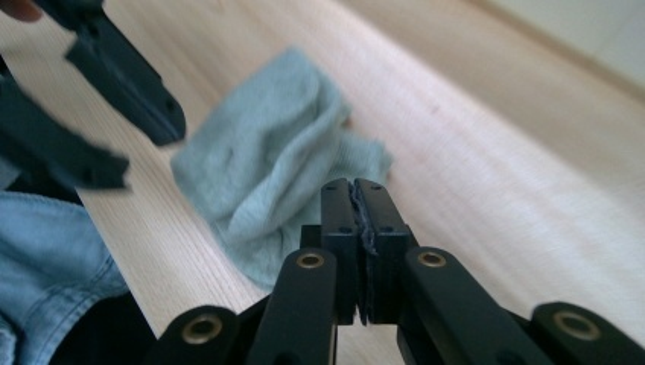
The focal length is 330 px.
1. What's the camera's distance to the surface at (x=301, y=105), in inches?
It's 4.9 inches away.
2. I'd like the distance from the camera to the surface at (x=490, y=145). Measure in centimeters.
Its depth is about 14.3 centimeters.
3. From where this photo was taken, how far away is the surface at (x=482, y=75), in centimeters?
Depth: 15.5 centimeters.
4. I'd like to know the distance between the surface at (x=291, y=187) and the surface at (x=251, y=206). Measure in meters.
Somewhere around 0.014 meters.
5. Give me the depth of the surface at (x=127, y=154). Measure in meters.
It's about 0.177 meters away.
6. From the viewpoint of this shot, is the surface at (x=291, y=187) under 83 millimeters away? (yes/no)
No
